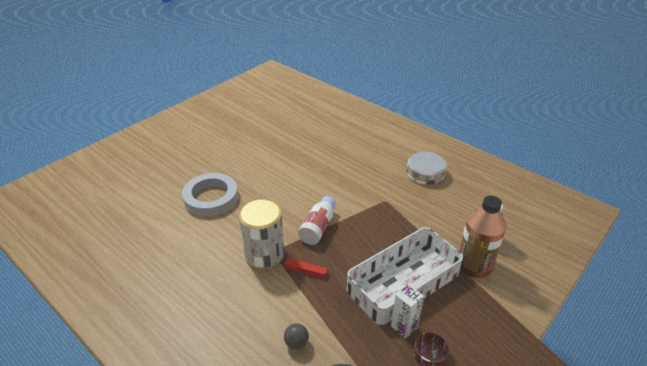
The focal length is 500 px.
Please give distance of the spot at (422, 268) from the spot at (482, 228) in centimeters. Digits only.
14.3
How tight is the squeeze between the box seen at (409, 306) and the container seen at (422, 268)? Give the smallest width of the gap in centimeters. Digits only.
0.5
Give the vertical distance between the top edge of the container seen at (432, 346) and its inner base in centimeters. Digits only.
1.8
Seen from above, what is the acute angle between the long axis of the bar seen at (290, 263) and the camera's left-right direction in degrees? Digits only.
19
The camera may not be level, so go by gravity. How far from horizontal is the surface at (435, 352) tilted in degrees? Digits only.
0
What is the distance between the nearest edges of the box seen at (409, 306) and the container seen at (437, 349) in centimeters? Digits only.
1.9
